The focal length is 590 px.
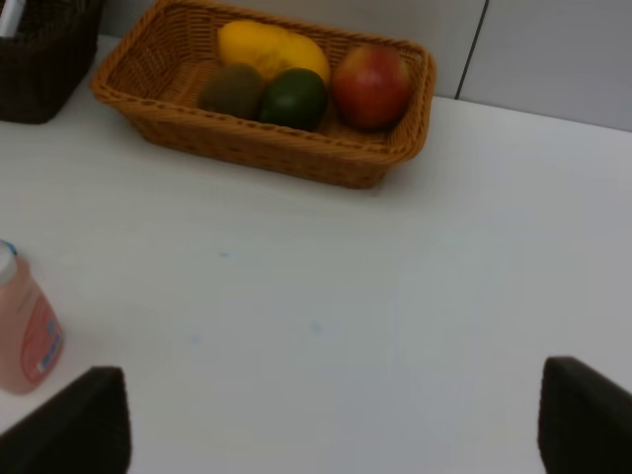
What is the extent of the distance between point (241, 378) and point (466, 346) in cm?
17.2

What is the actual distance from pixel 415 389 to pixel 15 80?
1.398ft

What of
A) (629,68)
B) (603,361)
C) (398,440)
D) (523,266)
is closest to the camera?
(398,440)

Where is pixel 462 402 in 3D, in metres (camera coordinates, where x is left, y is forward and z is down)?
(-0.105, 0.422, 0.114)

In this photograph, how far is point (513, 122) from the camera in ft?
2.178

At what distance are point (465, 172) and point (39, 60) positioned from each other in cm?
40.7

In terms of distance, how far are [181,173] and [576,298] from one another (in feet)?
1.192

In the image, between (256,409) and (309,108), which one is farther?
(309,108)

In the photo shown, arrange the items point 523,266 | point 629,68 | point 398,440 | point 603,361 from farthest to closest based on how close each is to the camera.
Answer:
point 629,68
point 523,266
point 603,361
point 398,440

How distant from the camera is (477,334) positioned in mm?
463

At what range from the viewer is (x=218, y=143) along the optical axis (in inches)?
21.30

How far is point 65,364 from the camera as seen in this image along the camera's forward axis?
41.1 cm

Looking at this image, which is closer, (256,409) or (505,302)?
(256,409)

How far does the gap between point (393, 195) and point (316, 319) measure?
6.55 inches

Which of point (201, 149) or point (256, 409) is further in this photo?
point (201, 149)

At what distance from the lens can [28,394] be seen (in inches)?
15.46

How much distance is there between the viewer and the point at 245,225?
517 millimetres

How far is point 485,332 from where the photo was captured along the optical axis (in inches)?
18.33

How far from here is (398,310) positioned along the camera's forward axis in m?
0.471

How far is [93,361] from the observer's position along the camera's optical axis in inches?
16.34

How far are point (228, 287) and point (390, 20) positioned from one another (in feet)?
1.139

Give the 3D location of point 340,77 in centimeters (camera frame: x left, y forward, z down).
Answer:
(-2.6, 57.8, -15.9)

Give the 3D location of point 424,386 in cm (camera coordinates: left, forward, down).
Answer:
(-7.9, 42.7, 10.4)
